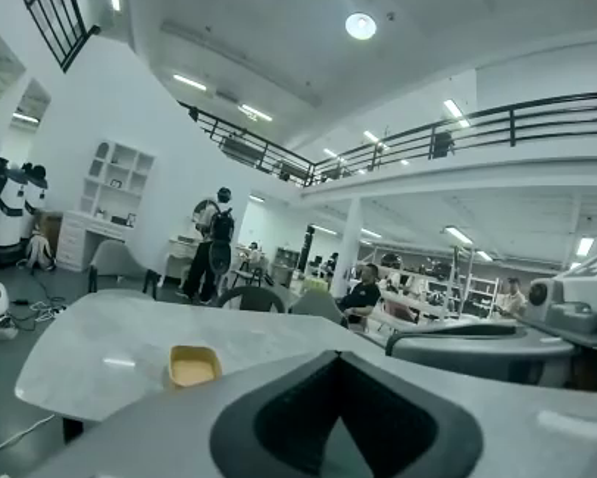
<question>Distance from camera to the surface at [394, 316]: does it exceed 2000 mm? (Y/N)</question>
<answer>Y</answer>
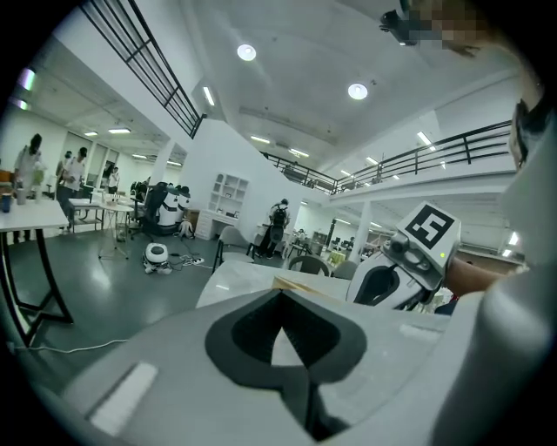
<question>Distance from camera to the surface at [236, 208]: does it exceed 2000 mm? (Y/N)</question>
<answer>Y</answer>
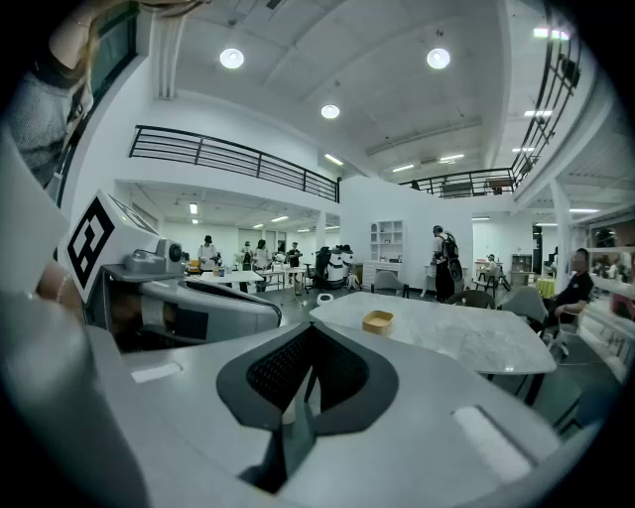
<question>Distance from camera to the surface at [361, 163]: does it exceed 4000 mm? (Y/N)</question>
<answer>Y</answer>
